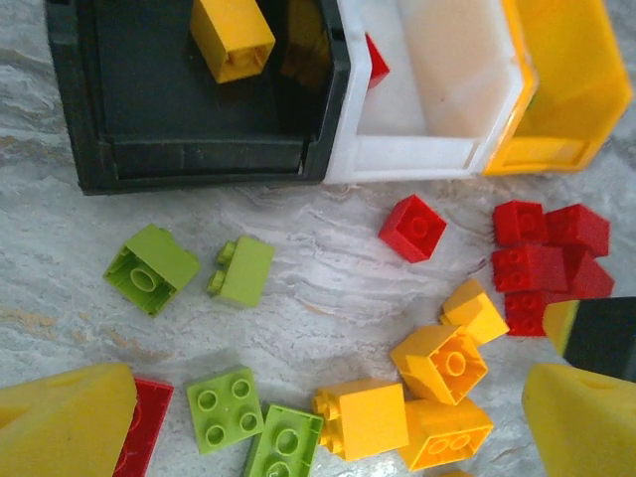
**Depth-wise, which is further back, the black bin near (x=199, y=159) or point (x=561, y=65)?**
point (x=561, y=65)

**Depth-wise, which is further back, point (x=366, y=195) or point (x=290, y=121)?**
point (x=366, y=195)

**Depth-wise, which is further back, point (x=215, y=411) or the yellow brick near (x=232, y=35)?**
the yellow brick near (x=232, y=35)

**Quick one: depth of point (x=40, y=57)? Give it in mm.**
202 mm

**What's the depth of point (x=478, y=356) in this frame? Give it in mm.**
224 mm

**i need the depth for point (x=187, y=237)
Give it in mm.**
213 mm

**Please estimate how far the black bin near (x=199, y=159) lies from point (x=215, y=411). Give it in mm.**
120 mm

